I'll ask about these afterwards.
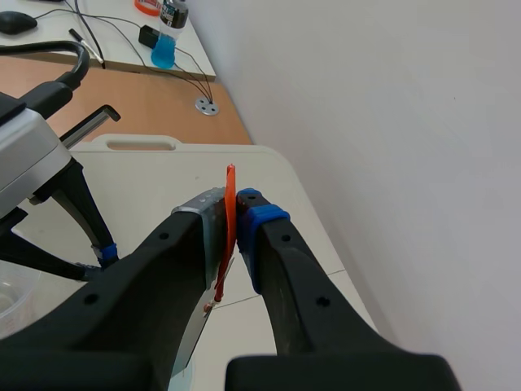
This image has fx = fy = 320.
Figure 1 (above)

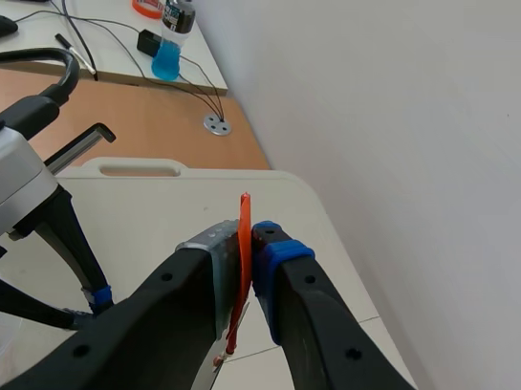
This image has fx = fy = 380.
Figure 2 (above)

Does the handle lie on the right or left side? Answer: left
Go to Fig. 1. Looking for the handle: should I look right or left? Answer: left
